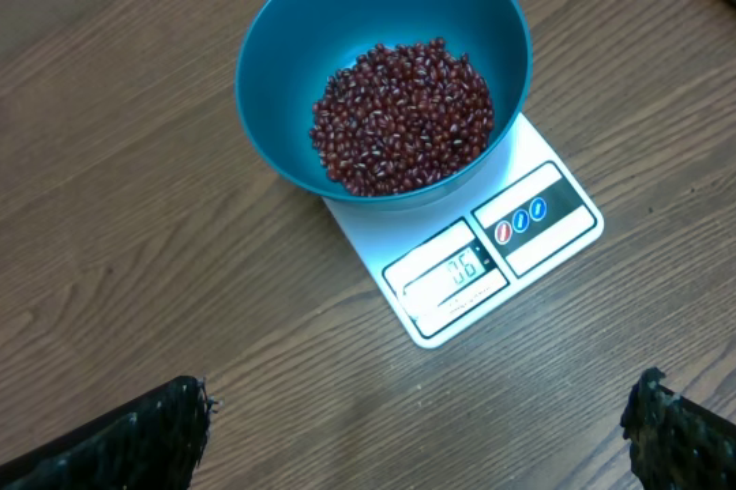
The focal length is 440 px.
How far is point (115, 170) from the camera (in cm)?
36.9
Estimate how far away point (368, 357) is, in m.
0.305
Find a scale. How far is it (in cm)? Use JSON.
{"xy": [453, 252], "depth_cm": 29.9}
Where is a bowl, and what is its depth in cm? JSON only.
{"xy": [310, 36], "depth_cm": 29.5}
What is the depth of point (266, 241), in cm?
33.7
